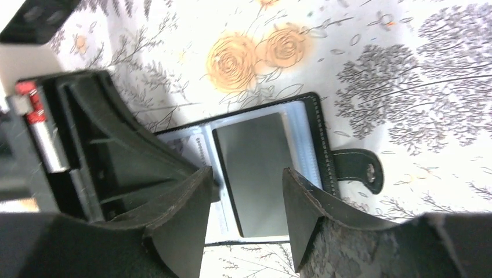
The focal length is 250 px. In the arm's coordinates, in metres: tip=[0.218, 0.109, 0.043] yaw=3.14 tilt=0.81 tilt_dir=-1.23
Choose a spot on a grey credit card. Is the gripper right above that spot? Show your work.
Grey credit card: pixel (252, 143)
Spot straight below the gripper: (265, 160)
Gap right in the picture ≈ -0.010 m
Gap up in the picture ≈ 0.012 m
Picture right, in the arm's axes = (cos(yaw), sin(yaw)) = (cos(3.14), sin(3.14)) = (-1.000, 0.002)
Picture up, in the arm's axes = (-sin(yaw), cos(yaw)) = (-0.002, -1.000)
Move = gap right · picture right + gap up · picture up = -0.010 · (-1.000, 0.002) + 0.012 · (-0.002, -1.000) = (0.010, -0.012) m
Goal = tip + move = (0.218, 0.109) + (0.010, -0.012) = (0.228, 0.097) m
Distance to move = √(0.010² + (-0.012)²) = 0.016 m
Lined up (within 0.02 m)? 0.016 < 0.02, so yes
